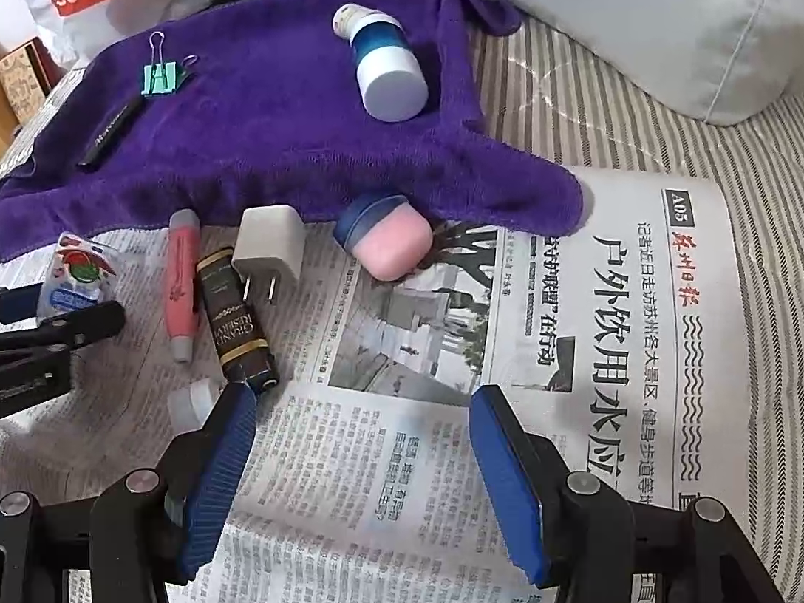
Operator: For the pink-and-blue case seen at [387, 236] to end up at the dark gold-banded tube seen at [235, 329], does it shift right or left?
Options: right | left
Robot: left
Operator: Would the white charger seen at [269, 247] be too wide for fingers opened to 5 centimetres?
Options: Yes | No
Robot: No
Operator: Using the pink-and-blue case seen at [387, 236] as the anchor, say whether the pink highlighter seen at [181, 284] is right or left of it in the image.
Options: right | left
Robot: left
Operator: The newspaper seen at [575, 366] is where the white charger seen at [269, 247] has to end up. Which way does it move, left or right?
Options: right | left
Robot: right
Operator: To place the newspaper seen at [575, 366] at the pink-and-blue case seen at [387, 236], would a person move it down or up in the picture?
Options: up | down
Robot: up
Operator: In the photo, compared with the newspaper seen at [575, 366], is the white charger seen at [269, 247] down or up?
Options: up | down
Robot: up
